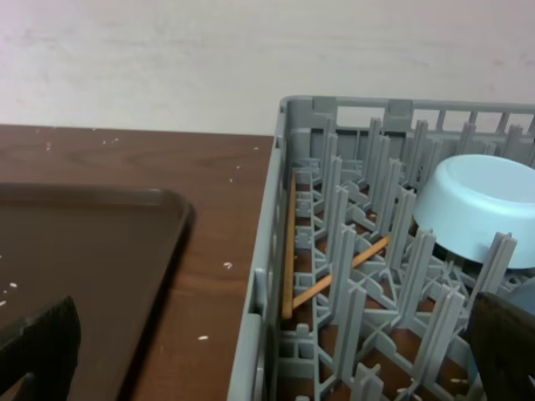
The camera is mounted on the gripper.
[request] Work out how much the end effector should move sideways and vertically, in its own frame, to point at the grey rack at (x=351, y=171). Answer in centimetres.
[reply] right by 9.3 centimetres, then down by 11.1 centimetres
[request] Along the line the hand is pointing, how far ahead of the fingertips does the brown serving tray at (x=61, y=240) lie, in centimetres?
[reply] approx. 24.9 centimetres
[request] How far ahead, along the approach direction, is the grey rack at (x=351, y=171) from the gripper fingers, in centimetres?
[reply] approx. 37.8 centimetres
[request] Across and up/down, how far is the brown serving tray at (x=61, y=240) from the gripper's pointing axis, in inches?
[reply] left by 8.5 inches, then down by 5.3 inches
